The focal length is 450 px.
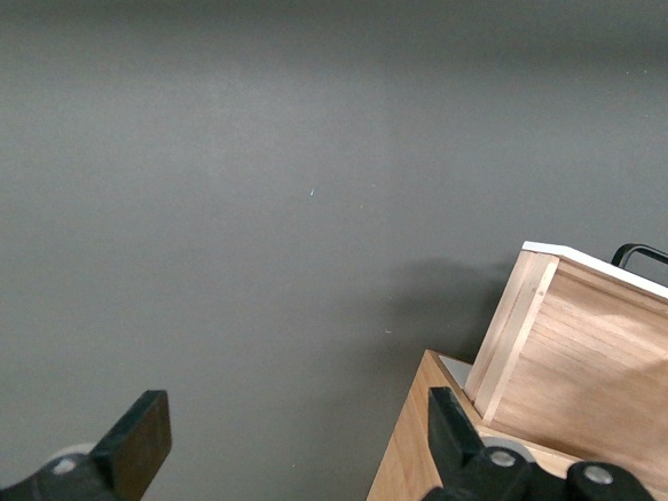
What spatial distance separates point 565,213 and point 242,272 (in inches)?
16.52

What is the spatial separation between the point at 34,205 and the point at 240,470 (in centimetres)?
44.1

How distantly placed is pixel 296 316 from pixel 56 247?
0.320 metres

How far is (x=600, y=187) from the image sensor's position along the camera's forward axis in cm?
56.3

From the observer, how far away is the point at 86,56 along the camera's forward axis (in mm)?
534

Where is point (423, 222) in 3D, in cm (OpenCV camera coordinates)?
(11.3, -3.5, 56.5)

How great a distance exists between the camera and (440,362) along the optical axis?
54.7 cm

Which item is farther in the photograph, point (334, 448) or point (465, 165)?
point (334, 448)

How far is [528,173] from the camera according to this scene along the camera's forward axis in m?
0.559

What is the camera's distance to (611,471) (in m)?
0.099

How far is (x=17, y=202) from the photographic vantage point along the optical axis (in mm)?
554

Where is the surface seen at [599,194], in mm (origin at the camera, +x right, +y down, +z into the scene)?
(338, -71, 564)

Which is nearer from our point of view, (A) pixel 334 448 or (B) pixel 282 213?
(B) pixel 282 213

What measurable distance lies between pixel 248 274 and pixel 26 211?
29.2 cm

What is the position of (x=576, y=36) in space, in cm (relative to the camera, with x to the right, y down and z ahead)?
(29.6, -26.1, 53.9)

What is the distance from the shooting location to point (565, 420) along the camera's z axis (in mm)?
472

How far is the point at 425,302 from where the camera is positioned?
1.896 ft

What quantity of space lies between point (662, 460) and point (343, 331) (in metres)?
0.376

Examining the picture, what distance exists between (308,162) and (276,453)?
0.392 meters

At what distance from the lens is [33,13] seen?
52.7 cm

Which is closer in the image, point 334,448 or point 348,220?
point 348,220
